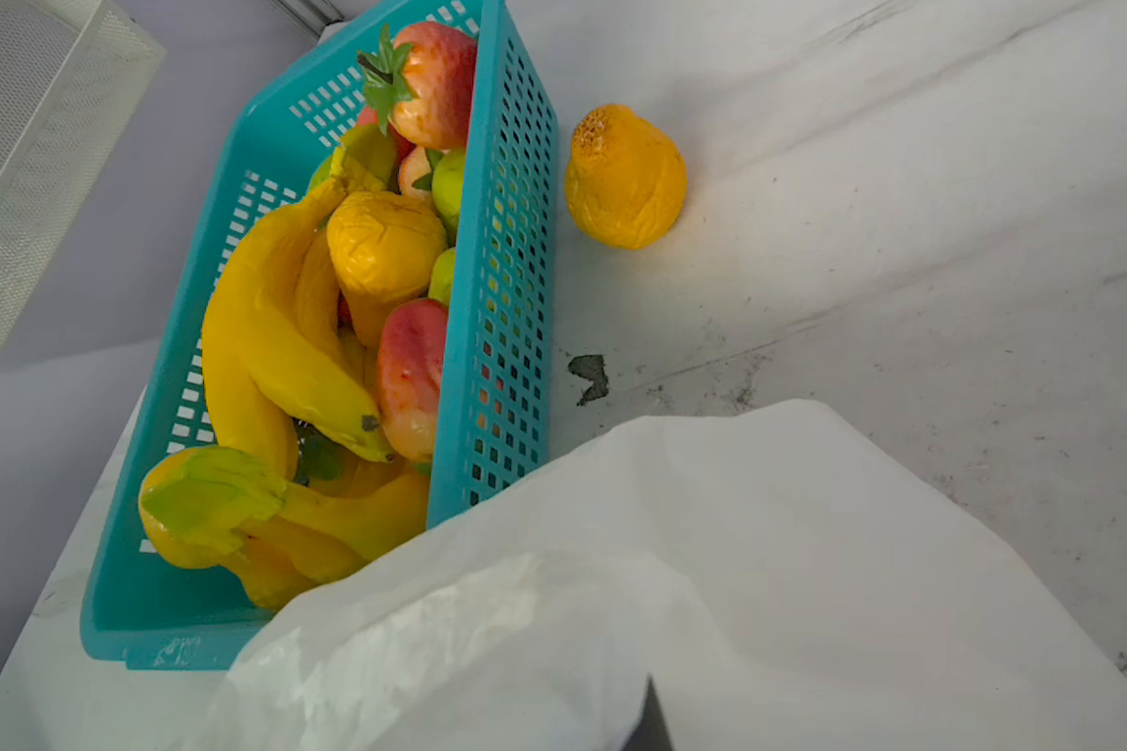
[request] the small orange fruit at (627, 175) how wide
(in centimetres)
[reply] 6.7 cm.
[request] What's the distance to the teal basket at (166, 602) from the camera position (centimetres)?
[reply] 36.2 cm.
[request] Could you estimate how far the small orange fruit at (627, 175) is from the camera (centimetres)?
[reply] 31.4 cm.
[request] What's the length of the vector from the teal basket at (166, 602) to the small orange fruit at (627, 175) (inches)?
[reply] 13.1 in.
